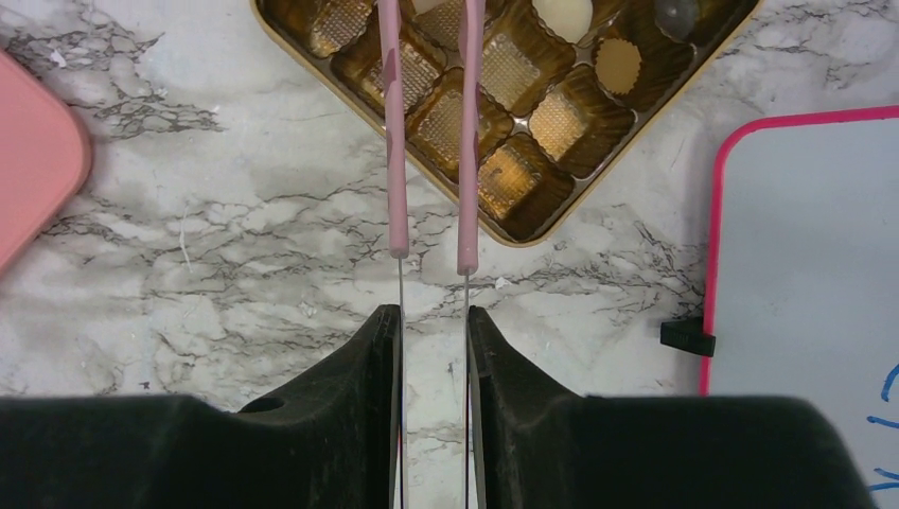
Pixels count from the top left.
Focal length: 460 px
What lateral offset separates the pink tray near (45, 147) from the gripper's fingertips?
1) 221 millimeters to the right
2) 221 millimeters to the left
2) 221 millimeters to the left

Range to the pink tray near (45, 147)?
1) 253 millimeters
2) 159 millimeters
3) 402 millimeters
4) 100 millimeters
1) 253 millimeters

